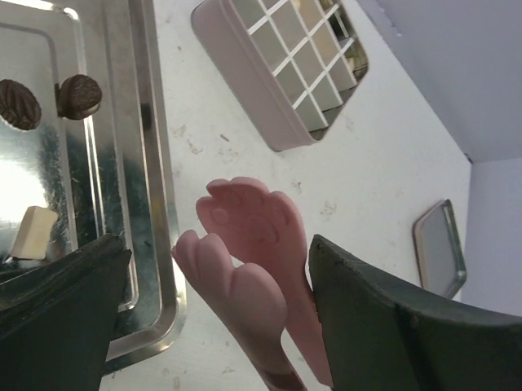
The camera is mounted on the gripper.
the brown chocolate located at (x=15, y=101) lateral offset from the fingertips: left: 14 cm
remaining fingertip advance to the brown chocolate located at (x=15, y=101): 12 cm
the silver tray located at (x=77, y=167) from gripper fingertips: 17 cm
